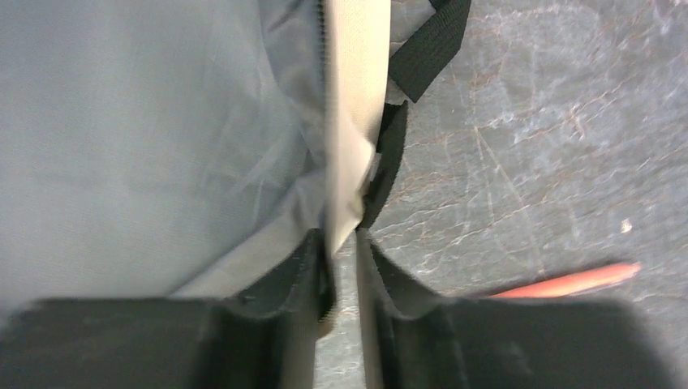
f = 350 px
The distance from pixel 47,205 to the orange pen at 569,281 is 29.8 cm.
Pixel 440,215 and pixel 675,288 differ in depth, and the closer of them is pixel 440,215.
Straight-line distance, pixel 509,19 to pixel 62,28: 22.8 cm.
